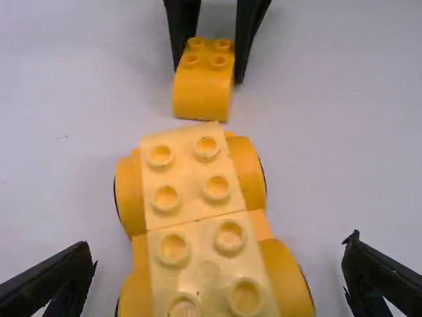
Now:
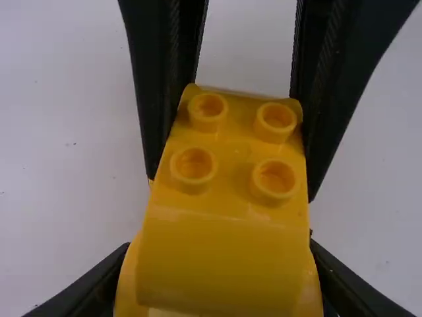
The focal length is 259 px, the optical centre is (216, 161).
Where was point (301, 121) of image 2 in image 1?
moved
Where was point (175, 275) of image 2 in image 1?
moved
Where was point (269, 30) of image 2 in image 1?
hidden
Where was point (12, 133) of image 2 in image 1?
[14, 128]
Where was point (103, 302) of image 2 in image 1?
on the gripper
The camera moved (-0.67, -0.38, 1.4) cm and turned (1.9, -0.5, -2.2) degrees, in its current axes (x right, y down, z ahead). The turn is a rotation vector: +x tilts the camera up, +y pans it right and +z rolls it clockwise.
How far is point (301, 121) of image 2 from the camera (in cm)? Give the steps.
Same point in image 1: it moved, so can't triangulate
Estimated depth ≈ 6.7 cm
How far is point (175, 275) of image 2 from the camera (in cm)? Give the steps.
Same point in image 1: it moved, so can't triangulate
Estimated depth ≈ 5.1 cm
